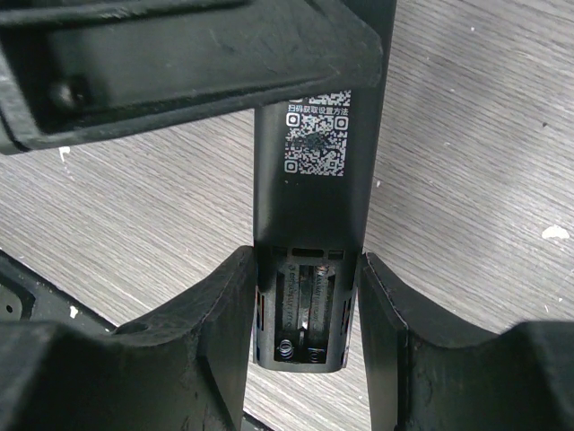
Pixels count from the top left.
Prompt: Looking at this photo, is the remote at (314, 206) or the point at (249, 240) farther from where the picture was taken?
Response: The point at (249, 240).

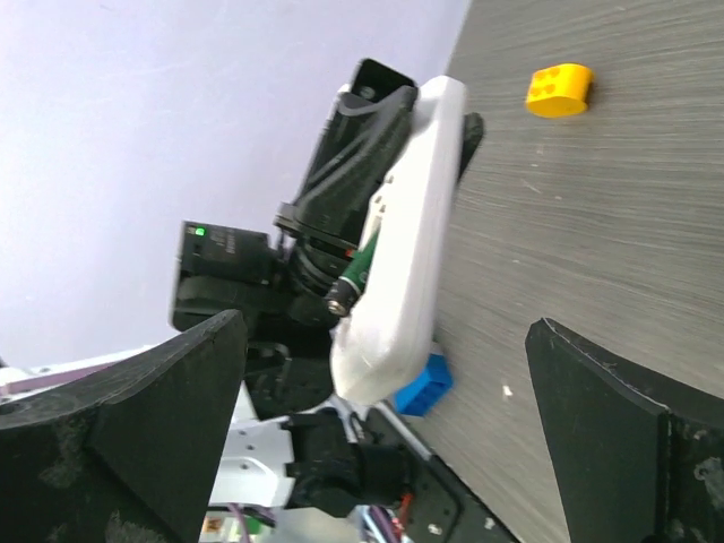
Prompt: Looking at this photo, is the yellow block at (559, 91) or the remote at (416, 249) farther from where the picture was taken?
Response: The yellow block.

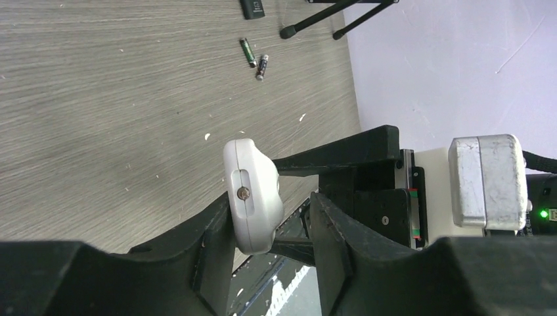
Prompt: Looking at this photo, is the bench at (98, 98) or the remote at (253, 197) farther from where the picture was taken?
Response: The bench.

